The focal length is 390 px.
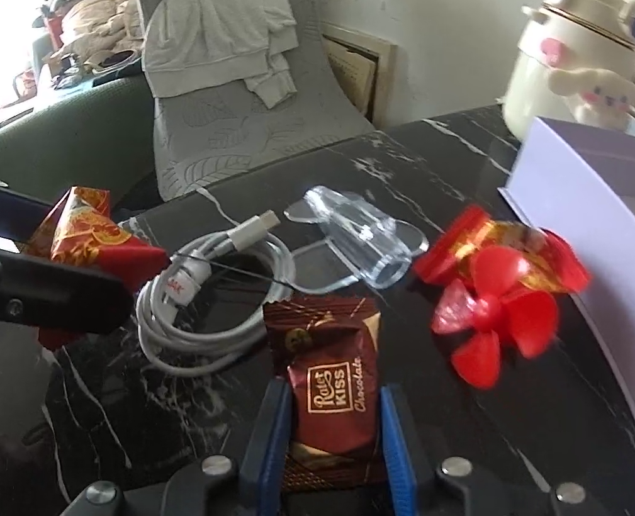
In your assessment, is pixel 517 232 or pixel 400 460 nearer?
pixel 400 460

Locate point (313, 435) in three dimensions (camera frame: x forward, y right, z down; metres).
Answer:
(0.112, -0.002, 0.055)

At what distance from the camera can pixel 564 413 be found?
12.7 cm

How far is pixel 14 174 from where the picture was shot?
64.4 cm

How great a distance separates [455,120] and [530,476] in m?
0.277

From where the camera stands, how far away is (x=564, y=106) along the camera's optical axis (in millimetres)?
219

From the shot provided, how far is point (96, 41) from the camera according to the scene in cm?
139.5

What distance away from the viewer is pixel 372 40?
818 millimetres

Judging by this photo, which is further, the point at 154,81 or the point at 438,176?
the point at 154,81

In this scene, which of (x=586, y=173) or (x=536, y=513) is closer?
(x=536, y=513)

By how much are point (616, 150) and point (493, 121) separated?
123mm

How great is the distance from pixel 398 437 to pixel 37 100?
2.147m

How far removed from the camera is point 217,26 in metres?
0.659

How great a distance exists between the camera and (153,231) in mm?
196

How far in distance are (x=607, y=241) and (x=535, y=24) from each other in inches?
7.26

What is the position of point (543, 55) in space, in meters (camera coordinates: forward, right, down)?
(0.211, 0.156, -0.147)

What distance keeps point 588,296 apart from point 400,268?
10.0cm

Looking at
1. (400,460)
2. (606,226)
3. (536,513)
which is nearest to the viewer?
(536,513)

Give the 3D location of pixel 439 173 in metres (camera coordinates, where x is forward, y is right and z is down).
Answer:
(0.240, 0.079, -0.056)

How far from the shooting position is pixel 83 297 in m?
0.091

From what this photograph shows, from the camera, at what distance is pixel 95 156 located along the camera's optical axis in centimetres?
78.2

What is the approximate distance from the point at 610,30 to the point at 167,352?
0.324 m

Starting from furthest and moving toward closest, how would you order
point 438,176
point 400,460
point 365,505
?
point 438,176 > point 365,505 > point 400,460
